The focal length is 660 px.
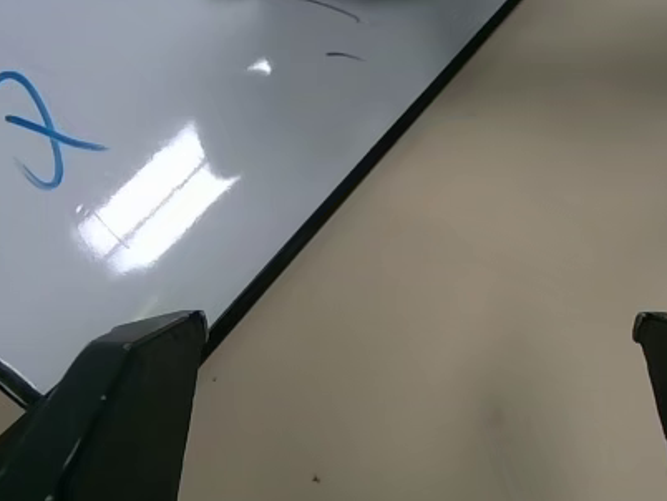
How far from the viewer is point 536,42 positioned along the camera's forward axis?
25.9 centimetres

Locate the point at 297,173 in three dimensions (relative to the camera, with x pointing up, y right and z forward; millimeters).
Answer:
(23, -10, 201)

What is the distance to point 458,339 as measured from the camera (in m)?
0.176

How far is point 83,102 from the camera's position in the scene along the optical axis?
0.182 meters

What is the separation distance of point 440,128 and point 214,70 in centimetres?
7.9

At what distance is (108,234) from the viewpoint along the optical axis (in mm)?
174

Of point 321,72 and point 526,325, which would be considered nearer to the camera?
point 526,325

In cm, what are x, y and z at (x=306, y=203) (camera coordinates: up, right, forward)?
(1.4, -0.8, 19.9)

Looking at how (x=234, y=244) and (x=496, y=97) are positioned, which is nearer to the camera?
(x=234, y=244)

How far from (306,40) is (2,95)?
0.093 m

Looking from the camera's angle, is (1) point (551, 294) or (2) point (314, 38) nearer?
(1) point (551, 294)

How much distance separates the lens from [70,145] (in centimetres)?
17.7

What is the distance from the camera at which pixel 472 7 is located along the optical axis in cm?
25.4

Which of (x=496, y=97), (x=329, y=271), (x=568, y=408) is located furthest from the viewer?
(x=496, y=97)

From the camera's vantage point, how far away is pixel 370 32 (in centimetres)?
23.0

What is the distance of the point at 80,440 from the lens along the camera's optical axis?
2.51 inches

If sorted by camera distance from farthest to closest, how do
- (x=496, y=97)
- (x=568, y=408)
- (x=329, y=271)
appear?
(x=496, y=97)
(x=329, y=271)
(x=568, y=408)

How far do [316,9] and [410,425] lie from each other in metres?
0.142

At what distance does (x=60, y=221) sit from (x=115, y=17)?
64 mm

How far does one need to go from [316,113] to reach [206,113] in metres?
0.035

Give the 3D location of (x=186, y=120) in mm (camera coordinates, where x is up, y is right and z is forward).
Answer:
(37, -42, 193)

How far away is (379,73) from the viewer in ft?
0.739
